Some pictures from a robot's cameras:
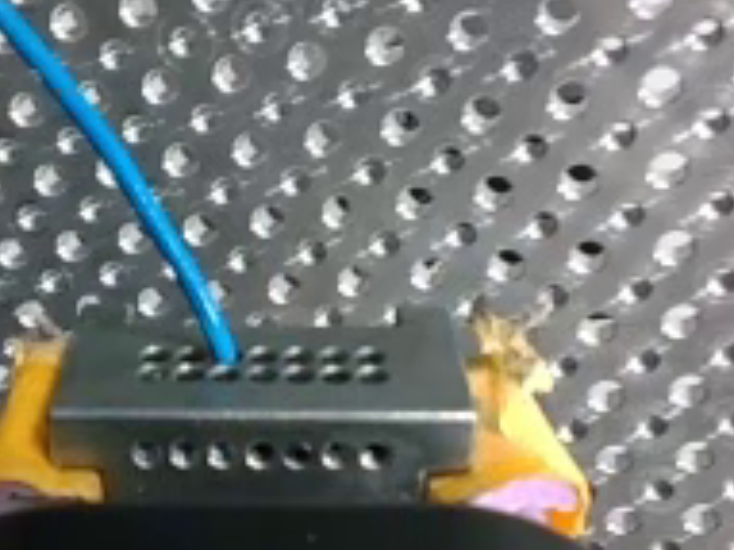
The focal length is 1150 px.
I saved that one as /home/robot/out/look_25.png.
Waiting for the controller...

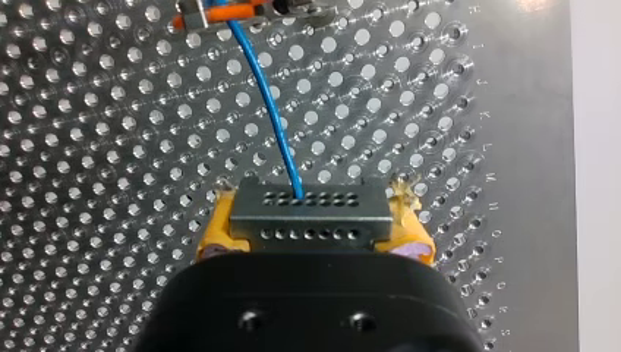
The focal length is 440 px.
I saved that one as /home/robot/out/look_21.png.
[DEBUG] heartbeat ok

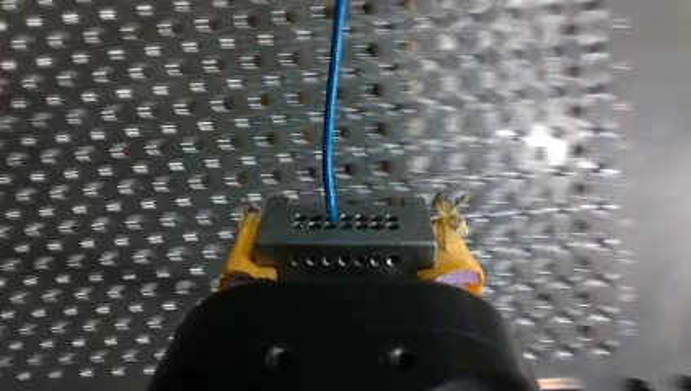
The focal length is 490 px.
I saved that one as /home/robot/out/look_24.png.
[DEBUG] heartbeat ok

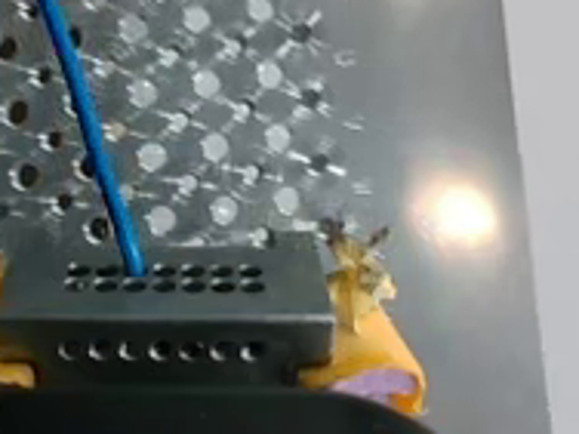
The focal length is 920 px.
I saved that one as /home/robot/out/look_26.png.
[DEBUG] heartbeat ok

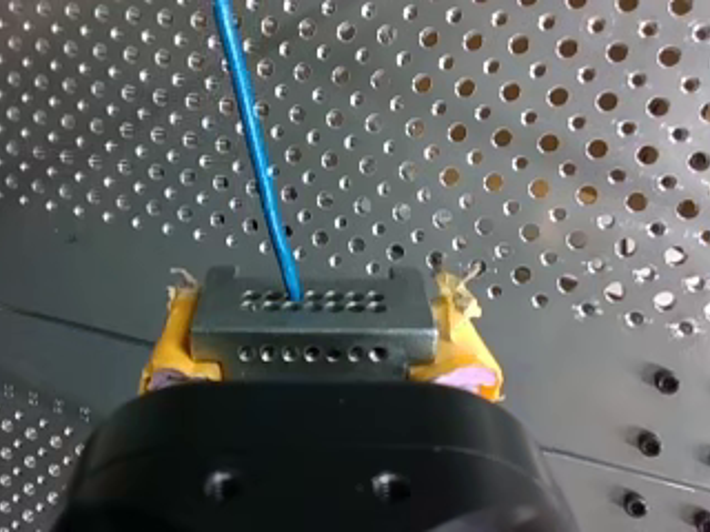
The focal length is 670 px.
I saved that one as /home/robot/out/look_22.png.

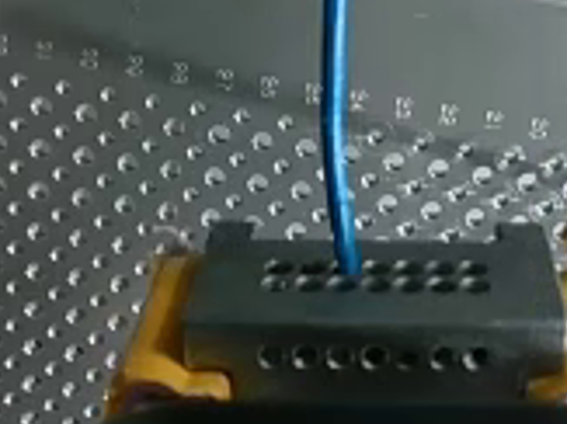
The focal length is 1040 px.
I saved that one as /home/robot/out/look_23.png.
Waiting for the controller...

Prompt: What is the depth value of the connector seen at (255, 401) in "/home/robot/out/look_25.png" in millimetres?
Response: Somewhere near 115 mm.

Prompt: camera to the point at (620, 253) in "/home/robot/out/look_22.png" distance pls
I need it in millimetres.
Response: Maybe 310 mm.

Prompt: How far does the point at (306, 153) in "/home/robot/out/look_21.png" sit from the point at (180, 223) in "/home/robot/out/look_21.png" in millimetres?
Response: Close to 107 mm.

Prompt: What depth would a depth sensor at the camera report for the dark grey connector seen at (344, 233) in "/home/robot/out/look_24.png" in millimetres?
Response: Somewhere near 121 mm.

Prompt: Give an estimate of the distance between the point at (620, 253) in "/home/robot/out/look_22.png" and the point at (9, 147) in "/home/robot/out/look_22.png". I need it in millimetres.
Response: I get 348 mm.

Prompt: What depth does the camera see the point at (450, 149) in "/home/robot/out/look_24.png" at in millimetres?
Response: Roughly 269 mm.

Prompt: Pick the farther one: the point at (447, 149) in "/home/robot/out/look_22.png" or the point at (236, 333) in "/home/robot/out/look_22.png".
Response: The point at (447, 149) in "/home/robot/out/look_22.png", by depth.

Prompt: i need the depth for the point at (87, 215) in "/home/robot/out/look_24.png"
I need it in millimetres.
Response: Its depth is about 280 mm.

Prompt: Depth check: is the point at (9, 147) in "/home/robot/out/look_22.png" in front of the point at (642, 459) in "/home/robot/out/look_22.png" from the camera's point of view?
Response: no

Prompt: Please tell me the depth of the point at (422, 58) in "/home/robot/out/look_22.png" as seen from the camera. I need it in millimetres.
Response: It's 318 mm away.

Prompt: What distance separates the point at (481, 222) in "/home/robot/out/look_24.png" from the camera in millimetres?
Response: The point at (481, 222) in "/home/robot/out/look_24.png" sits about 276 mm away.

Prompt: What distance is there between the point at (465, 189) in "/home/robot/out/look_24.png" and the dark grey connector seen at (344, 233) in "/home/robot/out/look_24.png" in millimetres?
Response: Best guess: 166 mm.

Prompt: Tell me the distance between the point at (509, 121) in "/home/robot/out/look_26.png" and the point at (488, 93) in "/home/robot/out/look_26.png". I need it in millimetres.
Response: Around 12 mm.

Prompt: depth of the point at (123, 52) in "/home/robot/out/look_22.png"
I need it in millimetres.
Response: Approximately 373 mm.

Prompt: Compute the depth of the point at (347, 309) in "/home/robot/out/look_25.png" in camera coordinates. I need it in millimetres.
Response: 312 mm, roughly.

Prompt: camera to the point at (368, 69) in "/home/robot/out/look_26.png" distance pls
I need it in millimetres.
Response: Its depth is about 306 mm.

